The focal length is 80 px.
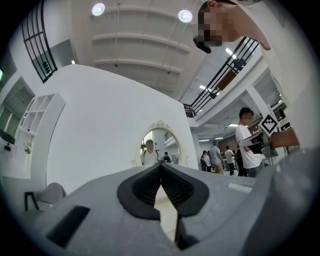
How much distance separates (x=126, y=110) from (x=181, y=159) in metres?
0.885

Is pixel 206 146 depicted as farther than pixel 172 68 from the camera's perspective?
Yes

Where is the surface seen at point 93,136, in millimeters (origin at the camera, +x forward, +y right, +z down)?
(660, -727, 107)

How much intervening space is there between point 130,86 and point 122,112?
0.543m

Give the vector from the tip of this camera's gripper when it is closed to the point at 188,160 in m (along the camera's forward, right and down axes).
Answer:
(0.720, 0.322, 0.352)

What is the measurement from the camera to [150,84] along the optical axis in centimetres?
521.0

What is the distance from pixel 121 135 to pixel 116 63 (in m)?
4.845

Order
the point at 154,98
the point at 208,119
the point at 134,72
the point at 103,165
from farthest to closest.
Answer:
the point at 134,72 → the point at 208,119 → the point at 154,98 → the point at 103,165

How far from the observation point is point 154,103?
1078 mm

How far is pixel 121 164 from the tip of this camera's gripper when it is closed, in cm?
72.3

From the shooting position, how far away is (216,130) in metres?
4.803

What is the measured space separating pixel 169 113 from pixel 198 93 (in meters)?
6.277

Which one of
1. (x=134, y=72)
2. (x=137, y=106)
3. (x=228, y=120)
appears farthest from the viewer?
(x=134, y=72)

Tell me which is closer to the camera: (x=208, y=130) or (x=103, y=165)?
(x=103, y=165)

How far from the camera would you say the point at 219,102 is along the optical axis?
90.37 inches

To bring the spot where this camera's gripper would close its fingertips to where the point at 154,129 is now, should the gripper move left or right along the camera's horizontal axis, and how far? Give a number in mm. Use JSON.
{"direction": "left", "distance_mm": 77}

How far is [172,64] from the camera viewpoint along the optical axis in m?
4.057

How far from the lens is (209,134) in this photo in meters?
5.367

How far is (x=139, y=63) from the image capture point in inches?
141.07

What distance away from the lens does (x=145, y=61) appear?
3690mm

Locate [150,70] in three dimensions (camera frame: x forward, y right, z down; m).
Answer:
(4.185, -0.637, -3.623)

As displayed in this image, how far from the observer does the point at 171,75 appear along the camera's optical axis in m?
4.661

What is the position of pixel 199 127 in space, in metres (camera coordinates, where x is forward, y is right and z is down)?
(3.601, 1.993, 0.041)

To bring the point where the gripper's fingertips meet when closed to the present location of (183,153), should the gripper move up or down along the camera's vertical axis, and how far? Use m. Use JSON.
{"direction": "down", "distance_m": 0.270}

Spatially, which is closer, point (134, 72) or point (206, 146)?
point (134, 72)

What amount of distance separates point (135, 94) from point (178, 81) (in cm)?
530.1

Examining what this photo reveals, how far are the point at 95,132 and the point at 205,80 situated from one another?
6750mm
